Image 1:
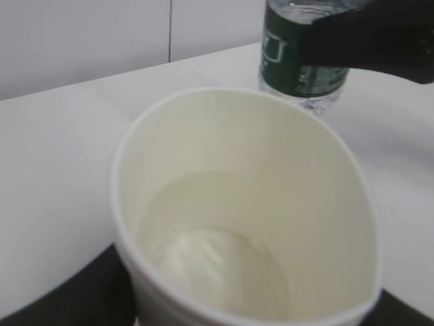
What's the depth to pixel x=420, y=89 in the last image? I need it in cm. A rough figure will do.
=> 50
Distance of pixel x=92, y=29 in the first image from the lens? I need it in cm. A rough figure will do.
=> 36
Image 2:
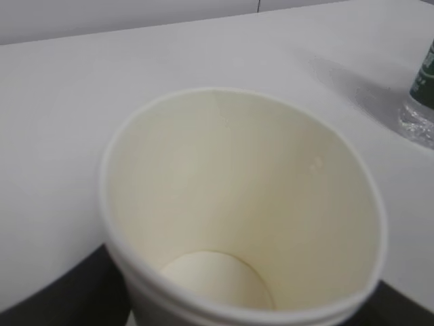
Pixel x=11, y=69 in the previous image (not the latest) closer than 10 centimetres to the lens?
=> No
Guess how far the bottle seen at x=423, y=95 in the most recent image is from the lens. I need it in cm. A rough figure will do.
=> 25
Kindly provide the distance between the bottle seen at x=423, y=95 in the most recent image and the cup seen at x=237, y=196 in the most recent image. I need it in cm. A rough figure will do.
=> 20
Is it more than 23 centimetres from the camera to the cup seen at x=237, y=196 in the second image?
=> No
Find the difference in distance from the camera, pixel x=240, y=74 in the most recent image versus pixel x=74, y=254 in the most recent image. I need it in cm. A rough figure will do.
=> 16
